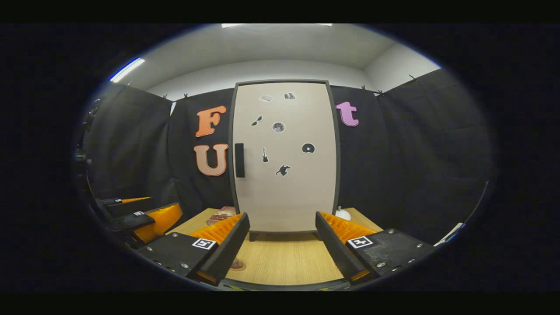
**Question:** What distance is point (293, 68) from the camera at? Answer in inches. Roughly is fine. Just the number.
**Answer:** 57

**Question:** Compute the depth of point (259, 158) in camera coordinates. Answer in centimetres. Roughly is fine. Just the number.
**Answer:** 54

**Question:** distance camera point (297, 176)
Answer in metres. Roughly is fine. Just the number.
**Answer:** 0.54

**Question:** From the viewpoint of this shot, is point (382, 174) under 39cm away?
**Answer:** nope

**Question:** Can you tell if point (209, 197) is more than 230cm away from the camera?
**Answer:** nope

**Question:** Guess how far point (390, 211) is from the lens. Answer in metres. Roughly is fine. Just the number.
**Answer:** 0.85

